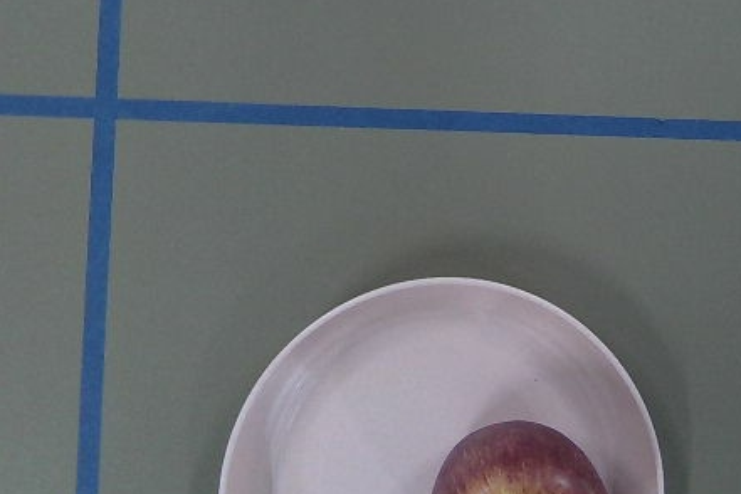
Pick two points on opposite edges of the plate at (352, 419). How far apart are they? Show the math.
Real span ≈ 18.7 cm
Edges: (236, 423), (651, 423)
Span in pixels = 651 - 236 = 415 px
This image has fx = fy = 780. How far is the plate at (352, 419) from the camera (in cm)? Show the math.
Depth = focal length × real span / span in pixels = 780 × 18.7 / 415 = 35.1 cm
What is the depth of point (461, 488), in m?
0.316
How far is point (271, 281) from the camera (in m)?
0.375
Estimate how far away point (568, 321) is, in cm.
35.8
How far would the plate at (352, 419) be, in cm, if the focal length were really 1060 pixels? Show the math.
Depth = focal length × real span / span in pixels = 1060 × 18.7 / 415 = 47.8 cm
